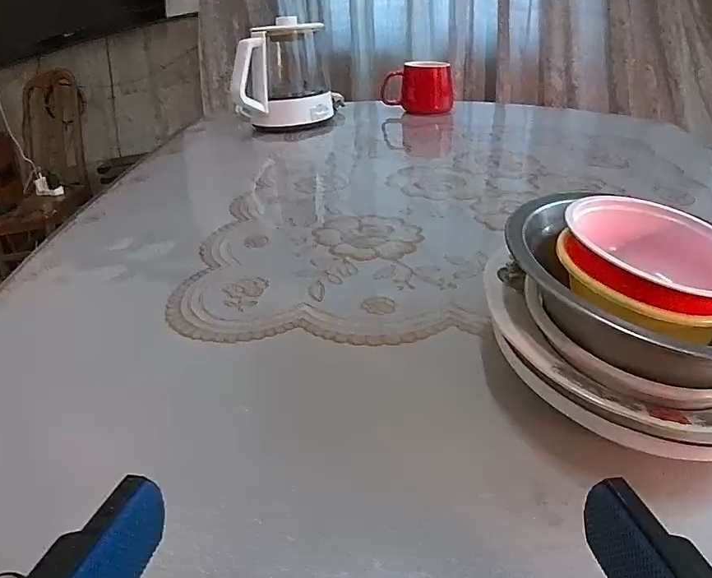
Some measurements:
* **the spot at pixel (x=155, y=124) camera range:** 2.09 m.
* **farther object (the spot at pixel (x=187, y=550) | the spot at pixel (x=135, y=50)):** The spot at pixel (x=135, y=50).
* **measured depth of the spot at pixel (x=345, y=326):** 0.31 m.
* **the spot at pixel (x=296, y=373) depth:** 0.27 m.
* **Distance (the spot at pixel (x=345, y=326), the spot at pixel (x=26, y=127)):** 2.47 m.
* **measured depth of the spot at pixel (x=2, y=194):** 2.05 m.
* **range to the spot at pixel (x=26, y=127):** 1.99 m.
